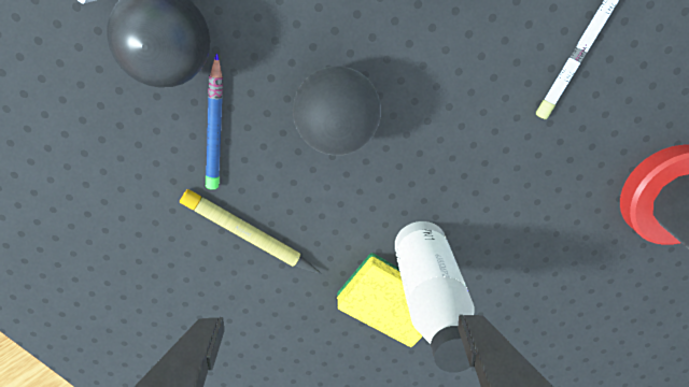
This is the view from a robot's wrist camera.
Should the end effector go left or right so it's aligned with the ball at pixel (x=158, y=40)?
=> left
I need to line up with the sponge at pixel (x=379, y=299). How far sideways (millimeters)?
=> right by 36 millimeters
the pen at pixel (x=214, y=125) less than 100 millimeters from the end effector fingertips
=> no
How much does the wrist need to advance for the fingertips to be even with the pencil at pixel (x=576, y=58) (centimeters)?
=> about 29.2 centimeters
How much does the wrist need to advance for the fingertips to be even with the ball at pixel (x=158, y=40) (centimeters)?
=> about 22.8 centimeters
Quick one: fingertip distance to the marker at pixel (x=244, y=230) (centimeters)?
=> about 32.5 centimeters
